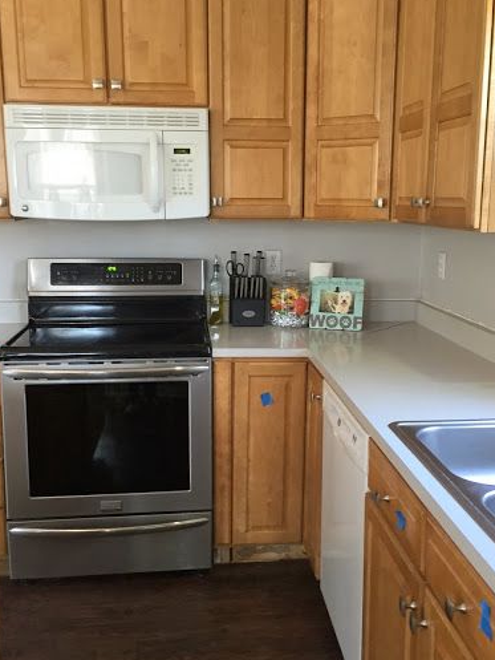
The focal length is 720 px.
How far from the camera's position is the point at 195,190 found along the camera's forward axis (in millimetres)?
2735

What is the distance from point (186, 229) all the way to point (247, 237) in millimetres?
268

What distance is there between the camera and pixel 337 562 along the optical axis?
2184 millimetres

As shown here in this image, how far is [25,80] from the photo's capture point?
2648 mm

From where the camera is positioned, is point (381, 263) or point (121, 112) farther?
point (381, 263)

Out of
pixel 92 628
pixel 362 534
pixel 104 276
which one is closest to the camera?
pixel 362 534

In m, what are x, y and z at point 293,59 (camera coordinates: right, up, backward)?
(0.18, 1.02, -2.71)

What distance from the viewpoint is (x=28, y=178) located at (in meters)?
2.67

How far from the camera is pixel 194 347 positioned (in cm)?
262

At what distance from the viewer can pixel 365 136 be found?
2657 mm

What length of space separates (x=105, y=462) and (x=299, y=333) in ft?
2.96

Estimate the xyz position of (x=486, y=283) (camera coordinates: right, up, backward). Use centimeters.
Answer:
(83, 16, -249)

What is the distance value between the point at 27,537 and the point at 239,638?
87cm

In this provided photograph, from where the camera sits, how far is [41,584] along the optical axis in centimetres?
269

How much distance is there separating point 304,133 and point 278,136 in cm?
10

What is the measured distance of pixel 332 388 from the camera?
2261 mm

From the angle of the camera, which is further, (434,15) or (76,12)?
(76,12)

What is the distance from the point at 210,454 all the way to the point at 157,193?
1.00 meters

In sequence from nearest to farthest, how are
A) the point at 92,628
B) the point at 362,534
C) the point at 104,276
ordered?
the point at 362,534 < the point at 92,628 < the point at 104,276

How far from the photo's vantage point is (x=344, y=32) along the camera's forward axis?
2631mm

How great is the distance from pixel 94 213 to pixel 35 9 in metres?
0.75

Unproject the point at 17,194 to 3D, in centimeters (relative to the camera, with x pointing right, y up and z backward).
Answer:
(-85, 50, -268)

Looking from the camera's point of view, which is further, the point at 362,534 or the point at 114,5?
the point at 114,5
